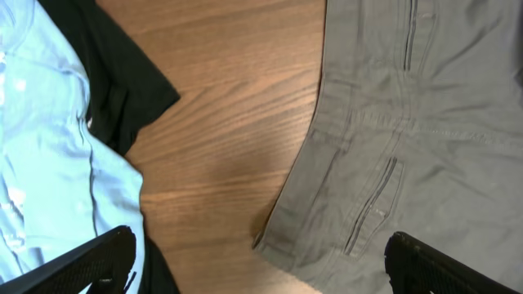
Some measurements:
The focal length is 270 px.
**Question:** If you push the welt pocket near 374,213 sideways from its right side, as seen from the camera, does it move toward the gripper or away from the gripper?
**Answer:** toward the gripper

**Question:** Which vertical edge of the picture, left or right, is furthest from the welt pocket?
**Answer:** left

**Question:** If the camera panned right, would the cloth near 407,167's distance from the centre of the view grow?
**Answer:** no

